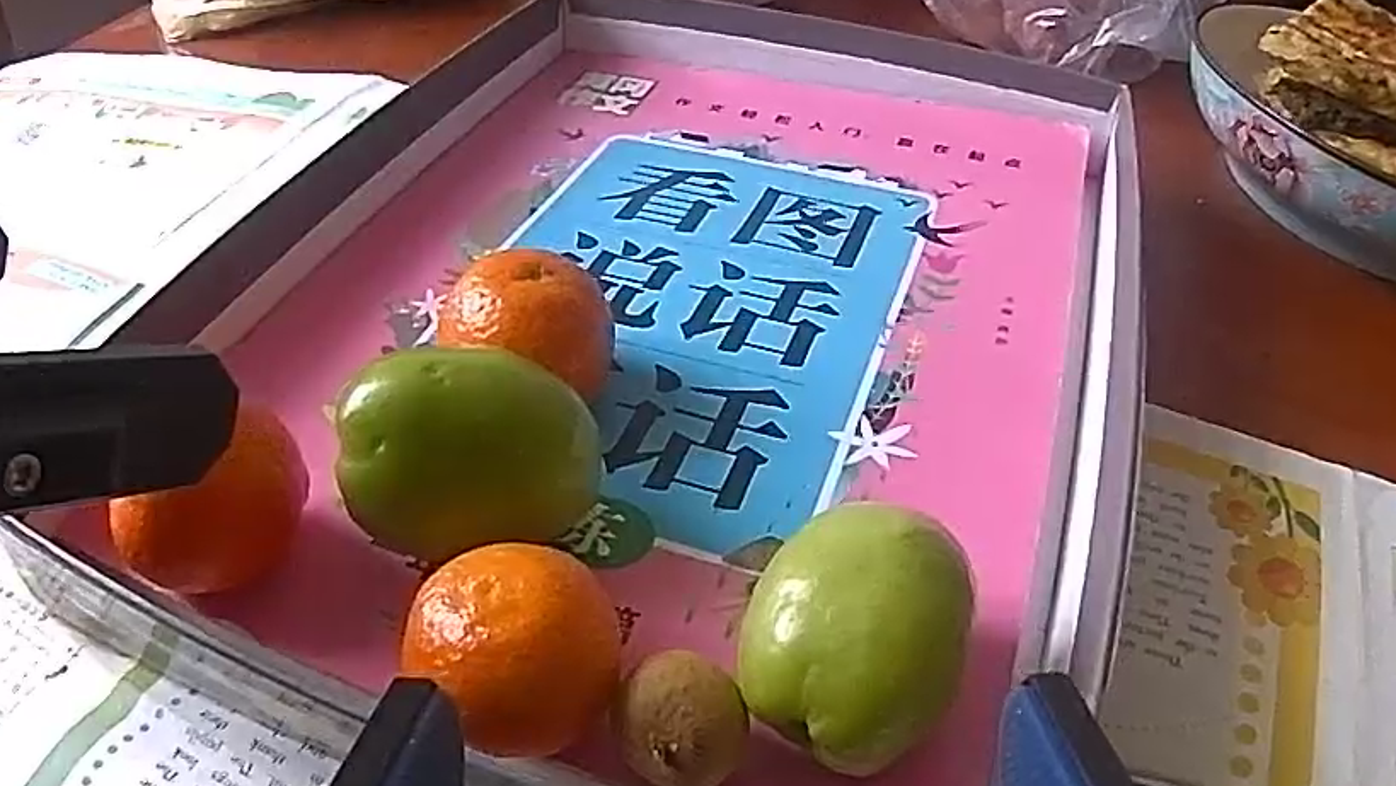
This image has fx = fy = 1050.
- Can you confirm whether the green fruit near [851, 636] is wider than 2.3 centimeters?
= yep
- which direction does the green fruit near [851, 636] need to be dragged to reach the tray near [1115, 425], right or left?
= right
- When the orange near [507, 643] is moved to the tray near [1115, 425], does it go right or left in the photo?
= right
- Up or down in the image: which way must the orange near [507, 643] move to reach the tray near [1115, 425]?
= up
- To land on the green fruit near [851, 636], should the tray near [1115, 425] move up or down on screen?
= down
